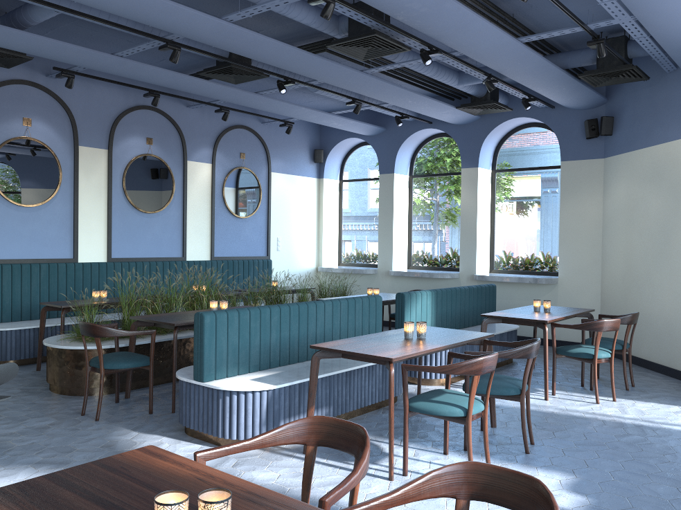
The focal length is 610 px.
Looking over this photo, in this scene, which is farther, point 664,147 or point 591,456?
point 664,147

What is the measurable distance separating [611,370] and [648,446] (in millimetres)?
1397

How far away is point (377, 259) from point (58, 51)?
6665mm

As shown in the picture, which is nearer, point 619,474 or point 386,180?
point 619,474

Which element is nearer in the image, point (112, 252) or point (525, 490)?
point (525, 490)

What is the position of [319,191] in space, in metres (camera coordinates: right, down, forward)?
(-0.40, -1.22, 11.74)

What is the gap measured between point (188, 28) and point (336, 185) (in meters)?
6.60

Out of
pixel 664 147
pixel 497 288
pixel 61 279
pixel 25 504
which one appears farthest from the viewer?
pixel 497 288

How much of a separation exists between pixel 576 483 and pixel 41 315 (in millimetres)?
5632

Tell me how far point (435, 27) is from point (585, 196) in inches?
169

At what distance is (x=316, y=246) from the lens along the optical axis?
11740 mm

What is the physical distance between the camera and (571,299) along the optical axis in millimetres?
8761

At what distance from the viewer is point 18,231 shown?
7467mm

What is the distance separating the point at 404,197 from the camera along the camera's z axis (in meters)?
10.9

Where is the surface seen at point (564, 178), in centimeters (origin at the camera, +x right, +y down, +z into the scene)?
(321, -109, 882)

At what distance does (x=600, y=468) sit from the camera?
407cm

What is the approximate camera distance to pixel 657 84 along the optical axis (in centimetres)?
730

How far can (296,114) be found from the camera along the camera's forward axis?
926 cm

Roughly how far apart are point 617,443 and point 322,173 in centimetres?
808

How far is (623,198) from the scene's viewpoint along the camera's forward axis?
7.98m

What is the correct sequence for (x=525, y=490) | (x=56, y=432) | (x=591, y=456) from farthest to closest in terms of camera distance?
(x=56, y=432) → (x=591, y=456) → (x=525, y=490)

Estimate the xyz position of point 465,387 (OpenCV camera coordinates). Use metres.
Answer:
(0.88, 0.94, 4.35)

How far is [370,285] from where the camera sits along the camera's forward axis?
1100 centimetres
